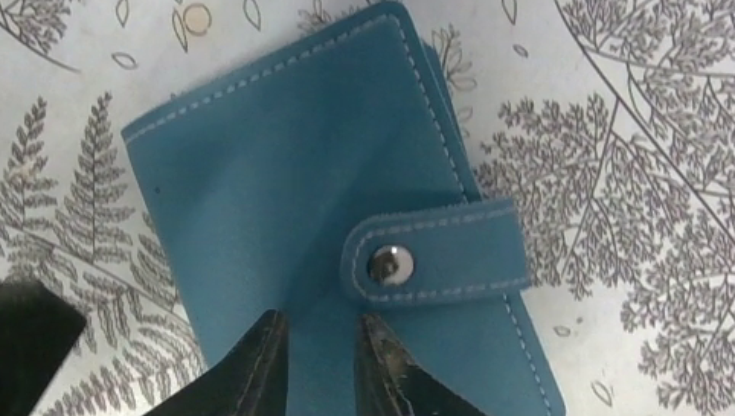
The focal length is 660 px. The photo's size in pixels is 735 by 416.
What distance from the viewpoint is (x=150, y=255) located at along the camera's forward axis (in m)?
0.17

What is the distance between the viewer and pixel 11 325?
0.08 metres

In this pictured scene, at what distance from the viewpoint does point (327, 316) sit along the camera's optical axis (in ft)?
0.49

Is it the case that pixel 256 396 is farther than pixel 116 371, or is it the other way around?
pixel 116 371

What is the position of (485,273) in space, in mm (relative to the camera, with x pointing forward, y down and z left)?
(145, 14, -26)

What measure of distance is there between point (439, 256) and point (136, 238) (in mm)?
80

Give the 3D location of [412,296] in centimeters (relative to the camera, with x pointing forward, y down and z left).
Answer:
(14.6, 2.0, -1.0)

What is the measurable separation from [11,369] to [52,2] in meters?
0.11

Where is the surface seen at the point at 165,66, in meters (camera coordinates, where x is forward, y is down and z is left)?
(0.166, -0.036, 0.051)

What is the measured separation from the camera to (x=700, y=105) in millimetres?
165

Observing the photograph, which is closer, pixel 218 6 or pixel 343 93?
pixel 343 93

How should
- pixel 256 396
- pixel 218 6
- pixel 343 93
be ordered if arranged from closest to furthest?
1. pixel 256 396
2. pixel 343 93
3. pixel 218 6

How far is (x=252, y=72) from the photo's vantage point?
0.15m

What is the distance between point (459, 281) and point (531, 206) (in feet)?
0.11

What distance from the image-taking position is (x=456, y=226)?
144 mm

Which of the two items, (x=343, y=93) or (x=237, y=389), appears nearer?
(x=237, y=389)

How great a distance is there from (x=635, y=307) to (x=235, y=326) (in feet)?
0.33

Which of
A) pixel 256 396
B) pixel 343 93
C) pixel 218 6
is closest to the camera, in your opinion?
pixel 256 396

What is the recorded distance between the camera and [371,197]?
0.15m

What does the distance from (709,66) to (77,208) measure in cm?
16.2

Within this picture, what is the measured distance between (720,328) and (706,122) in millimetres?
51

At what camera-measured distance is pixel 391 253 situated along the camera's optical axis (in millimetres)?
143

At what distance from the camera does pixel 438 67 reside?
0.518 ft
